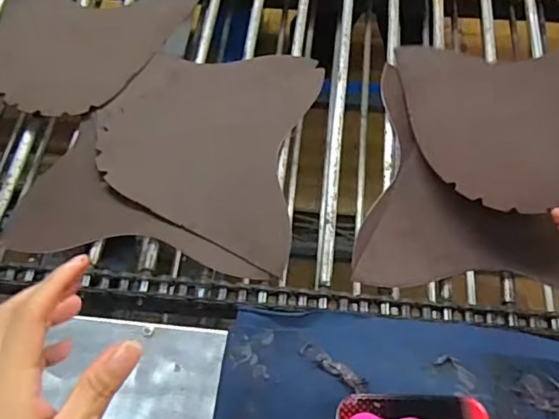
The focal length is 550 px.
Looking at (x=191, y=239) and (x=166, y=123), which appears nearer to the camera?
(x=191, y=239)

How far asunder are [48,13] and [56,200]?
0.289 metres

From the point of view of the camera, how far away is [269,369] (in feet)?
1.476

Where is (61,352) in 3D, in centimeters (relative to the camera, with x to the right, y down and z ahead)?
(-13.8, 9.0, 34.1)

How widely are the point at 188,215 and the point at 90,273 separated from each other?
0.360 feet

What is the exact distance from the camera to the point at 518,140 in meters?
0.556

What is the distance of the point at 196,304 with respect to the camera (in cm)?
51.4

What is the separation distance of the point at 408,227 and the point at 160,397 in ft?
0.916

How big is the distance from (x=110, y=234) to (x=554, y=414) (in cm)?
43.2

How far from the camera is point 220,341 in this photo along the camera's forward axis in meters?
0.473

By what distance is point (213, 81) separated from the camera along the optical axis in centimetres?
62.8

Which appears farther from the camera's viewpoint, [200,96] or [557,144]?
[200,96]

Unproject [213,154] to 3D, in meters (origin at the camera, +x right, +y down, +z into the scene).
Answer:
(-0.071, -0.058, 0.586)

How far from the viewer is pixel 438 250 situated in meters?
0.524

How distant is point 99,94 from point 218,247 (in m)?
0.252

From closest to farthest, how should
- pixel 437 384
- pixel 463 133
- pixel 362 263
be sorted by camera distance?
pixel 437 384 → pixel 362 263 → pixel 463 133

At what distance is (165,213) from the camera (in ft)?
1.818

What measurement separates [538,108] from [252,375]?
0.393 m

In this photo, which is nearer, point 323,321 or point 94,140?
point 323,321

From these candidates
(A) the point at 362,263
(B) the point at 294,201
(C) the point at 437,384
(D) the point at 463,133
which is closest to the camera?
(C) the point at 437,384

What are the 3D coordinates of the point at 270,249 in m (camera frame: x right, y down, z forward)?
(-0.009, 0.039, 0.527)

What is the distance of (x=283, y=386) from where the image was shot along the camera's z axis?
0.442 metres

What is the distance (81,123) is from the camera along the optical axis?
0.614 metres
